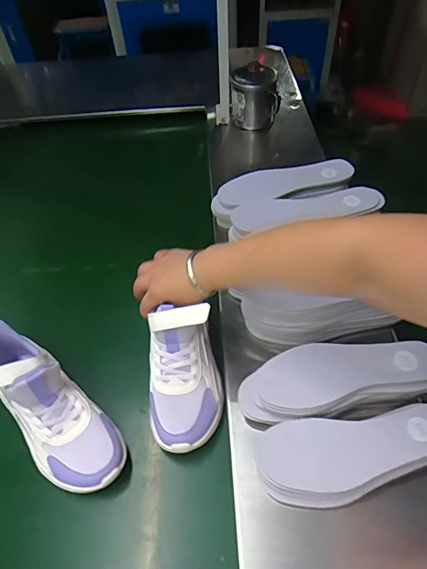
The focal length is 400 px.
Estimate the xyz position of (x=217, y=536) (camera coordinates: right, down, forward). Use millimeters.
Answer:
(5, 277, 444)

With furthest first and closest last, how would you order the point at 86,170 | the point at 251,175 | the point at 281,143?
1. the point at 86,170
2. the point at 281,143
3. the point at 251,175

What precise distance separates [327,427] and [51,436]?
31.3 cm

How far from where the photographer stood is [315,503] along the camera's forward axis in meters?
0.432

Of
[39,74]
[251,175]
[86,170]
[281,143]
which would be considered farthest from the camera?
[39,74]

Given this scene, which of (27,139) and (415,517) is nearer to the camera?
(415,517)

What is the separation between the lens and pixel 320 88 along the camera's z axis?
2534mm

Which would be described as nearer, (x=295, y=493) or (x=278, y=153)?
(x=295, y=493)

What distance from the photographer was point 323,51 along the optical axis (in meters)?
2.271

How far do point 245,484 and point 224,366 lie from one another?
154mm

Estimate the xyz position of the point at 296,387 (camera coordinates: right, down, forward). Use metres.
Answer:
(0.095, 0.118, 0.465)

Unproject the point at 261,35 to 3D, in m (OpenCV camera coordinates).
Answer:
(0.240, -1.248, 2.023)

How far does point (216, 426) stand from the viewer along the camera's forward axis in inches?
19.37

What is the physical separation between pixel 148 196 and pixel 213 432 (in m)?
0.603

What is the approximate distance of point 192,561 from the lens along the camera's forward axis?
16.98 inches

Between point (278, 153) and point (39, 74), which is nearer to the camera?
point (278, 153)

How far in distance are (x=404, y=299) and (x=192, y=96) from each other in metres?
1.001

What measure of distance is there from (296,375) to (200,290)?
0.152 metres

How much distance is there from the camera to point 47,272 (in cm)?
72.2

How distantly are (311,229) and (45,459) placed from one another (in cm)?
38.9

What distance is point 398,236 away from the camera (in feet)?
0.945

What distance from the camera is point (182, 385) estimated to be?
496 millimetres

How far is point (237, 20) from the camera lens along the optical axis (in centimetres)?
196.0
